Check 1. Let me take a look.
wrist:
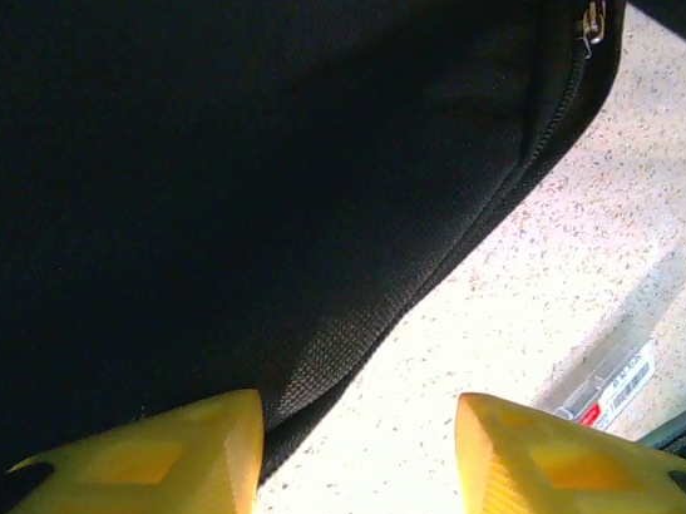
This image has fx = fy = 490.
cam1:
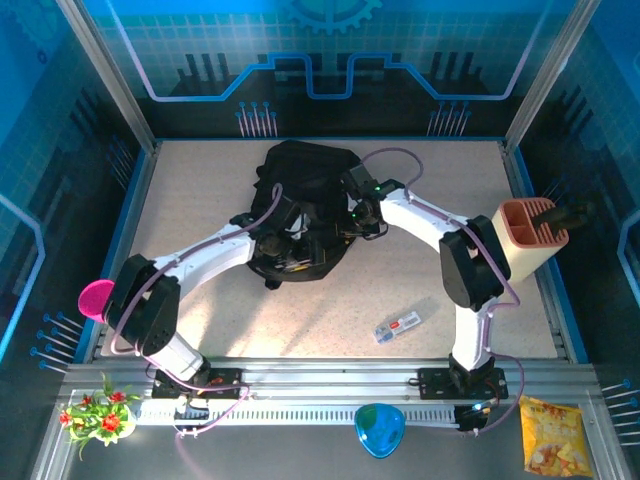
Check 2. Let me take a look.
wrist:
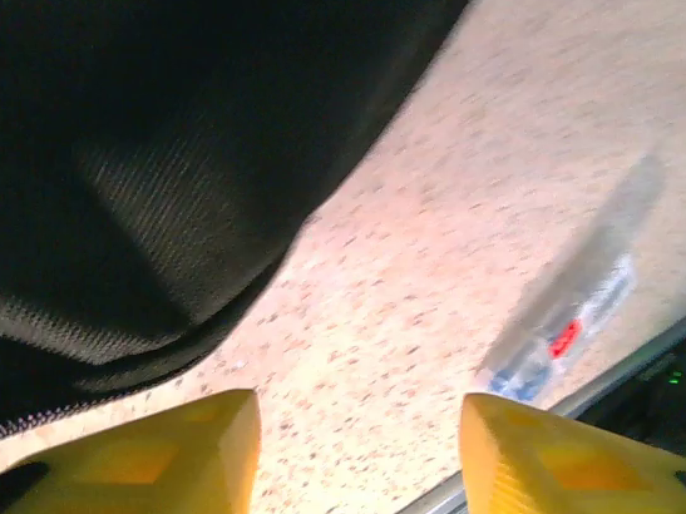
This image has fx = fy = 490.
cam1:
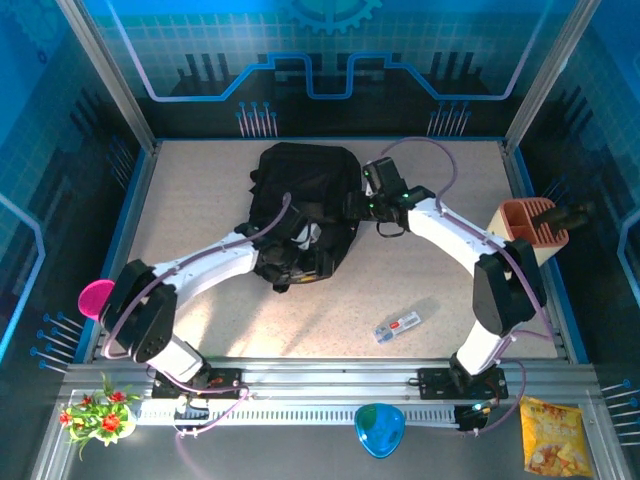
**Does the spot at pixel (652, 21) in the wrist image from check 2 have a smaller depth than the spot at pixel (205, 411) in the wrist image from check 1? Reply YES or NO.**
NO

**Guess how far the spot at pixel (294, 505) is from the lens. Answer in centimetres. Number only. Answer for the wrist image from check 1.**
21.5

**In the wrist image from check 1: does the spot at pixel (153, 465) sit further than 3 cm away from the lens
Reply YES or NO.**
YES

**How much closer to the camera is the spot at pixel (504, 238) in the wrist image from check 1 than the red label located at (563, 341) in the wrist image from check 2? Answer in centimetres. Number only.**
3.7

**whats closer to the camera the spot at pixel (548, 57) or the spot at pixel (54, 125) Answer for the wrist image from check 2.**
spot at pixel (54, 125)

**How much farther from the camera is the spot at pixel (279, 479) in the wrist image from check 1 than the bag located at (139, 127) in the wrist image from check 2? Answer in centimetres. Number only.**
8.8

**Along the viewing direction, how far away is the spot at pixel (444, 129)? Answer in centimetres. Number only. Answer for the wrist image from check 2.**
19.8

